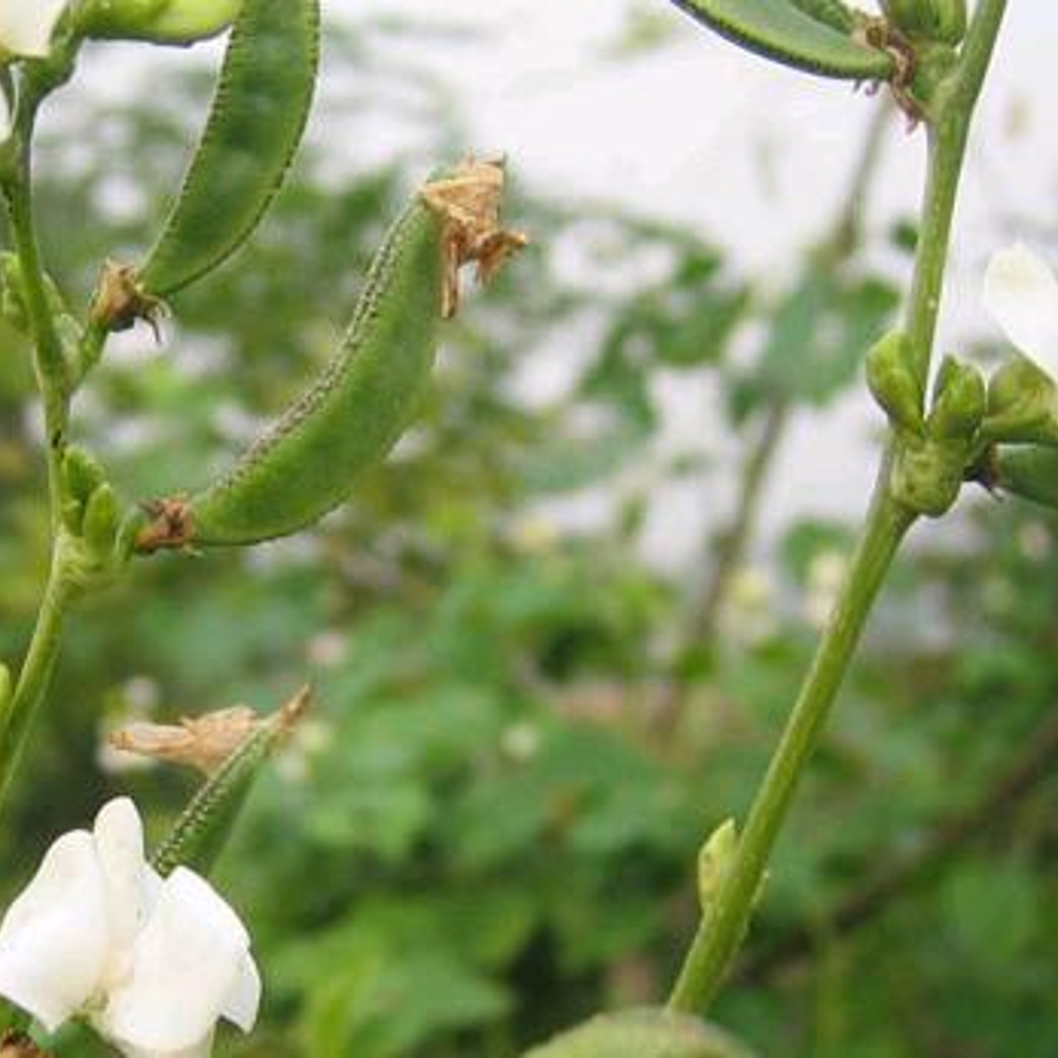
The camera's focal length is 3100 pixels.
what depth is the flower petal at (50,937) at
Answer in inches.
around 10.3 inches
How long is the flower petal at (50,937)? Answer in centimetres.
around 1.6 centimetres
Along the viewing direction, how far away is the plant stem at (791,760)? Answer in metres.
around 0.281 metres
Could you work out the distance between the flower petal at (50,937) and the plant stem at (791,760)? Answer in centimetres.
around 7.0 centimetres
